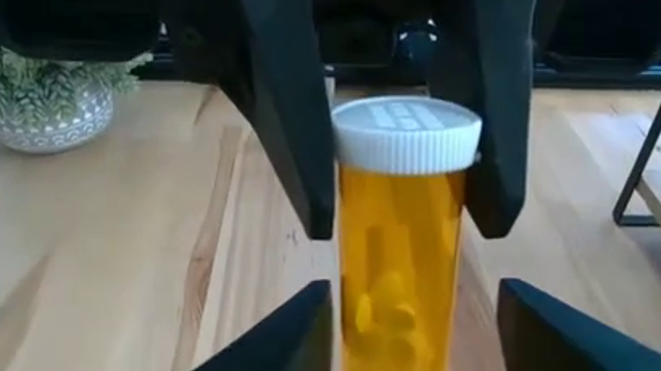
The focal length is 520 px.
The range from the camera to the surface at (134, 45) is 14.1 cm.
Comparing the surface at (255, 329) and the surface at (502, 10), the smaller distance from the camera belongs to the surface at (255, 329).
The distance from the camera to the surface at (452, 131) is 8.5 cm.
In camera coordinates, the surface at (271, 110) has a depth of 9.3 cm.
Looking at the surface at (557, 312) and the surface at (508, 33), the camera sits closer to the surface at (557, 312).
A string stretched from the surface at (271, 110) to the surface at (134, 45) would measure 6.6 cm.
